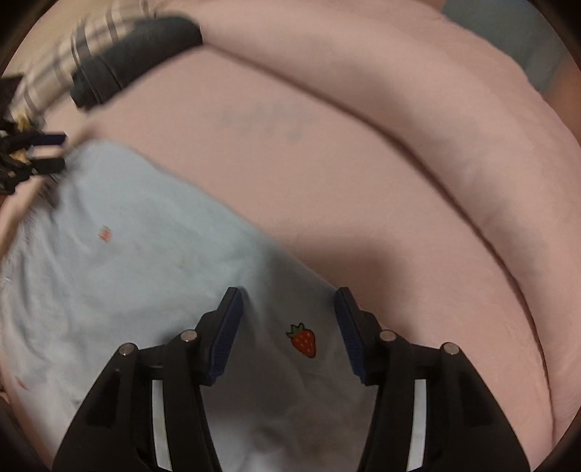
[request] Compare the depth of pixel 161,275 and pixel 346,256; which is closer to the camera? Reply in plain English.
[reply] Pixel 161,275 is nearer the lens.
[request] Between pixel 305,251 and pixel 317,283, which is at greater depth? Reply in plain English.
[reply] That would be pixel 305,251.
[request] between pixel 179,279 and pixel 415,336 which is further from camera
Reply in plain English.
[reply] Farther: pixel 415,336
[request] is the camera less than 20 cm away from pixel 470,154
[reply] yep
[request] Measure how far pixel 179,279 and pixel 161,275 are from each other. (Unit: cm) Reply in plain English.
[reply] Roughly 1.3 cm in a straight line.
